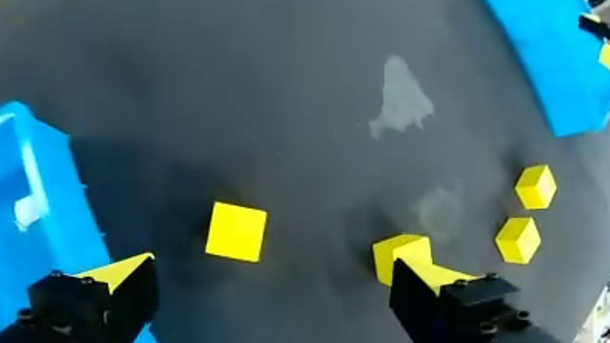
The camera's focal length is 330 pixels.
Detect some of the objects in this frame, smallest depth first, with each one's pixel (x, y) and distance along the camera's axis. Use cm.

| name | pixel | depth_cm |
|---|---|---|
| yellow cube | [113, 274] | 9.0 |
| yellow cube | [237, 232] | 17.9 |
| yellow cube | [413, 249] | 19.3 |
| yellow cube | [519, 238] | 21.2 |
| yellow cube | [536, 187] | 22.7 |

